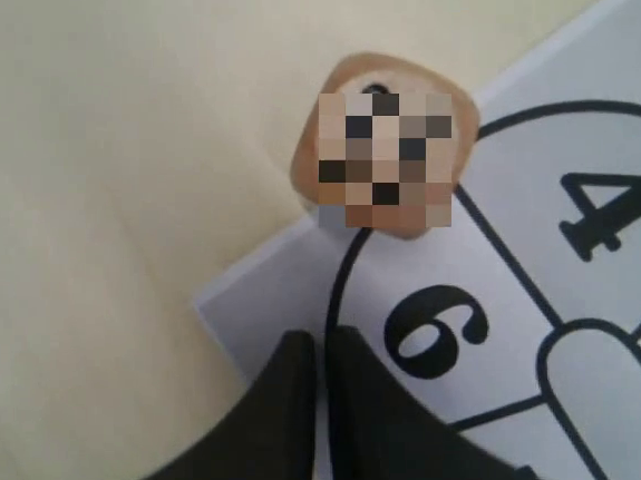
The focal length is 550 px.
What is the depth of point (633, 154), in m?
0.122
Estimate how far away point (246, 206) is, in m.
0.130
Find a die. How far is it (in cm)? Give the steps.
Position in the image: (387, 138)
Edges: (360, 226), (411, 62)
Apparent size = √((411 - 360)² + (226 - 62)²) = 172 px
True size ≈ 3.0 cm
Depth = focal length × true size / apparent size = 550 × 3.0 / 172 = 9.6 cm
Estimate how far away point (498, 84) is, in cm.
12.4
